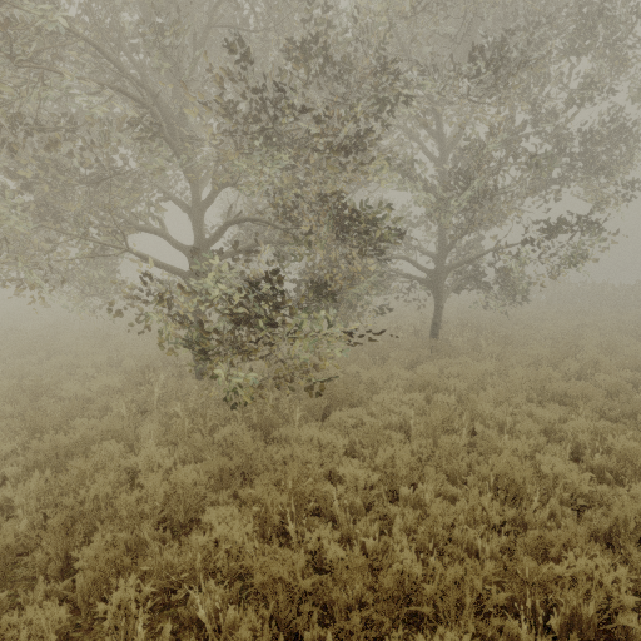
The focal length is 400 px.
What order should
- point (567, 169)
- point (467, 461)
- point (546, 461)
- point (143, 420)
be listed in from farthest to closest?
point (567, 169) > point (143, 420) > point (467, 461) > point (546, 461)

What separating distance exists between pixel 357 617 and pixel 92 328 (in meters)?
16.0

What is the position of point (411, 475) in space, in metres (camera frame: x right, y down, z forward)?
(1.30, 2.20, 5.47)

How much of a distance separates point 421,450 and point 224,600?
135 inches

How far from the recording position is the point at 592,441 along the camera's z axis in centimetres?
598

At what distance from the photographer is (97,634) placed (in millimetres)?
3482

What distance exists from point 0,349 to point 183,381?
309 inches

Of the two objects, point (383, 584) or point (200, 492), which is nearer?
point (383, 584)

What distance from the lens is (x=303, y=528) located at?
4571mm

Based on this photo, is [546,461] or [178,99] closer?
[546,461]

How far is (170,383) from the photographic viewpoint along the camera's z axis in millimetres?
8679

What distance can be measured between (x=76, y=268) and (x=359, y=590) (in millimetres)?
8482

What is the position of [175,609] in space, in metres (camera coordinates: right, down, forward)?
(-1.35, 2.73, 3.70)

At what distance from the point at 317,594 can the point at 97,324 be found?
54.9ft

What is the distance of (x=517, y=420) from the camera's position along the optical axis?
23.6 ft

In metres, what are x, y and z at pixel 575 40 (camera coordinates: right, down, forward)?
(5.51, -5.98, 8.67)

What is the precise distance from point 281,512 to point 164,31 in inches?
293

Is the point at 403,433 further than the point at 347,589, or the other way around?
the point at 403,433

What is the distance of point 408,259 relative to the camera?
12.7 meters

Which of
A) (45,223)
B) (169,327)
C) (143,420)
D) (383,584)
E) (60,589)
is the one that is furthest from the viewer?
(45,223)

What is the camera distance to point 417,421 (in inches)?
272

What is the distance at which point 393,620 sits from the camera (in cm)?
338

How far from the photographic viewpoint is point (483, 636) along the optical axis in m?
3.14
